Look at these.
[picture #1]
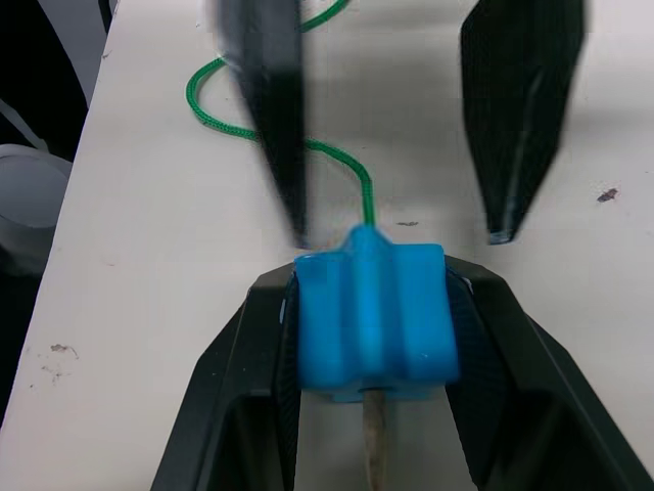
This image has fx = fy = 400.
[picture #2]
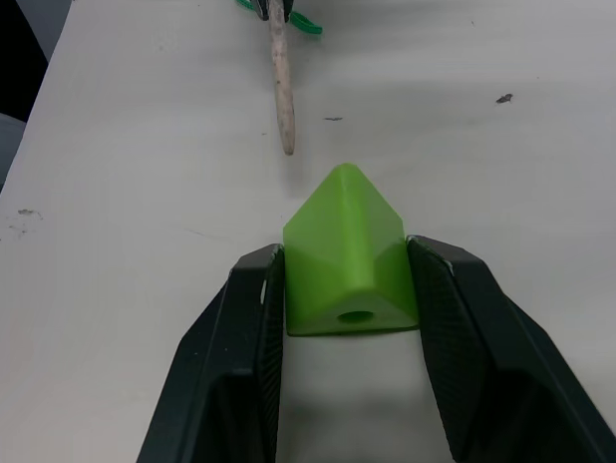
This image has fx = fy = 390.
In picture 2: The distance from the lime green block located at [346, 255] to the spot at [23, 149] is 10.8 centimetres.
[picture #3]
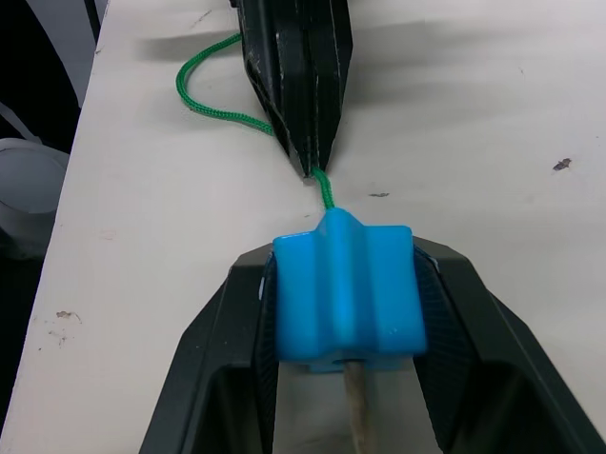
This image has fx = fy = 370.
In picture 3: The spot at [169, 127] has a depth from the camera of 12.9 centimetres.
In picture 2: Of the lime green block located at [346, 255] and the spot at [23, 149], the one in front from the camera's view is the lime green block located at [346, 255].
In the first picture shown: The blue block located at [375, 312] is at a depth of 7.2 centimetres.
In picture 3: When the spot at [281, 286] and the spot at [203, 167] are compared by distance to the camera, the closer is the spot at [281, 286].
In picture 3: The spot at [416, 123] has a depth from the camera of 12.3 centimetres.
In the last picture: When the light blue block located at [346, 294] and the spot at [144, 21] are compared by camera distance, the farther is the spot at [144, 21].
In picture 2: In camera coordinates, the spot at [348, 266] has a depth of 7.6 centimetres.
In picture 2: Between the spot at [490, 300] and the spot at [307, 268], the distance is 3.8 centimetres.
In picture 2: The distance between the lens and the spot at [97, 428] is 8.2 centimetres.
